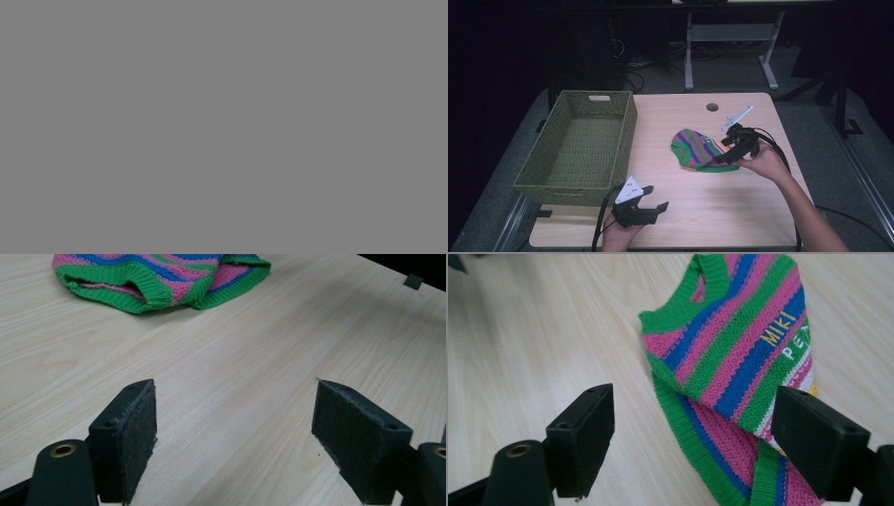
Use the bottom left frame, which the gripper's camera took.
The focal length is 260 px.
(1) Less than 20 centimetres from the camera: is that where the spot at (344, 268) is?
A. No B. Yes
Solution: A
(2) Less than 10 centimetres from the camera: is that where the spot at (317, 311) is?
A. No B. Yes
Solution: A
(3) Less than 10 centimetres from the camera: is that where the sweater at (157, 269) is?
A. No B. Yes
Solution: A
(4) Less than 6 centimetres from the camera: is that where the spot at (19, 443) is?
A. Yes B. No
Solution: B
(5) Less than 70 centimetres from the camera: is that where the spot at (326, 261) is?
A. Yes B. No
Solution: A
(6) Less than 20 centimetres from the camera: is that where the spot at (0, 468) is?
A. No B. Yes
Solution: B
